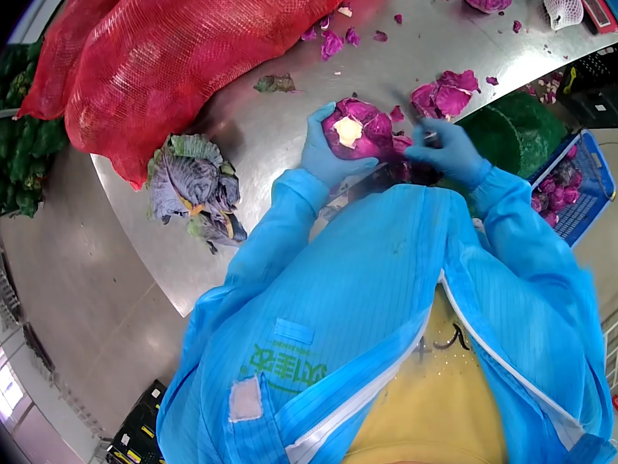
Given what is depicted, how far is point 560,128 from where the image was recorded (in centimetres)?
86.6

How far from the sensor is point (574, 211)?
106.5 cm

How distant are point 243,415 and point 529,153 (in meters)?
1.293

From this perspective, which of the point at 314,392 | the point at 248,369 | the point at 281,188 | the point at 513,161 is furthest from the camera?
the point at 513,161

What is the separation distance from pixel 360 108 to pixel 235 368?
15.68 inches

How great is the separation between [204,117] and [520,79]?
30.18 inches

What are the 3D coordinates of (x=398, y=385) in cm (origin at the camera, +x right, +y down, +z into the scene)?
(5.7, 10.7, 16.2)

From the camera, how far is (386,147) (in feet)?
1.411

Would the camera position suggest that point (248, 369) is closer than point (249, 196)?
Yes

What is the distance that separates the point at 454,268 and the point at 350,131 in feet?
0.965

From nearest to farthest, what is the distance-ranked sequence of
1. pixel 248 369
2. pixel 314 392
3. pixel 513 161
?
pixel 314 392 → pixel 248 369 → pixel 513 161

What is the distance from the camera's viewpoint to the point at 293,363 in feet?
0.576

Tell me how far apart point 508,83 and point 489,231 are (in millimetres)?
385

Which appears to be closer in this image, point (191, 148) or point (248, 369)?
point (248, 369)

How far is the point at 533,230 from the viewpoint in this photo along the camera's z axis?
29.8 centimetres

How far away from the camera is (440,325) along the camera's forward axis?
17.6 cm

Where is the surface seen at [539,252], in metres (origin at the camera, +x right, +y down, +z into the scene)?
(0.321, 0.027, 0.287)

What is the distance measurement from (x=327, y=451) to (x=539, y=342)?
172 mm

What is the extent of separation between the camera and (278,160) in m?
0.587

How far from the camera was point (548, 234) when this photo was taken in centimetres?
28.9

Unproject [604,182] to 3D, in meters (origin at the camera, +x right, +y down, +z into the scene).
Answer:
(1.560, -0.317, 0.814)

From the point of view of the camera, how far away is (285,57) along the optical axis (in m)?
0.520
